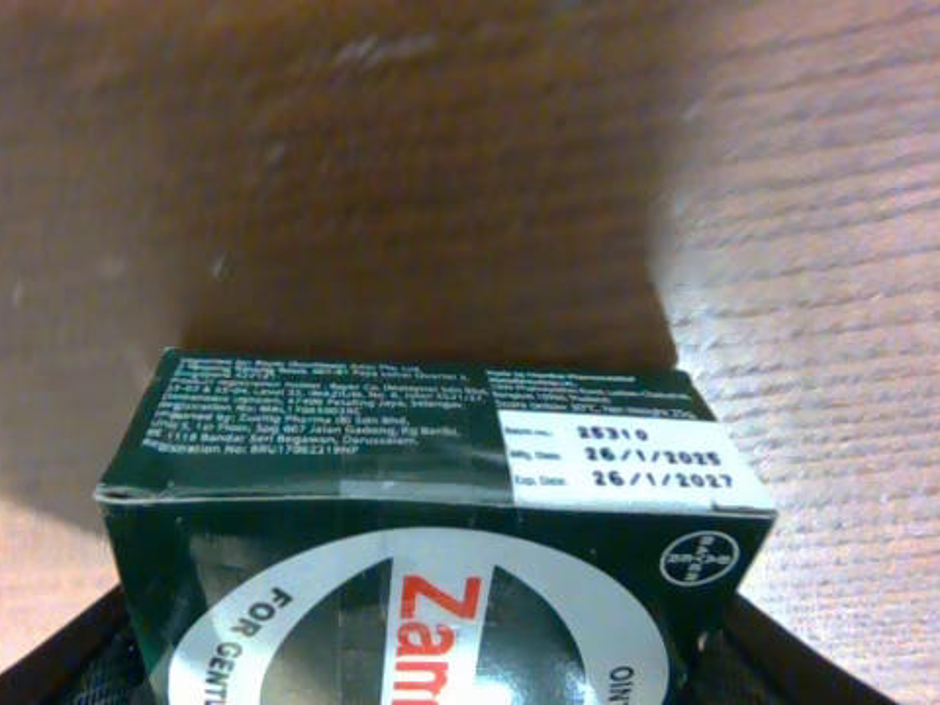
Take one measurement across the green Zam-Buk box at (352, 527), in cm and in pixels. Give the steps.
Real size ≈ 6.0 cm
Edge pixels: (108, 527), (768, 527)
Size in the image = 768 - 108 = 660 px
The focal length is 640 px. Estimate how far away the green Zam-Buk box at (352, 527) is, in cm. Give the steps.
Depth = focal length * real size / size in the image = 640 * 6.0 / 660 = 5.8 cm
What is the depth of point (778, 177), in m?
0.067
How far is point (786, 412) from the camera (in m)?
0.084
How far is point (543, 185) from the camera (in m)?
0.067
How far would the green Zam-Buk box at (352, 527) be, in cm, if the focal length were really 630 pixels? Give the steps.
Depth = focal length * real size / size in the image = 630 * 6.0 / 660 = 5.7 cm
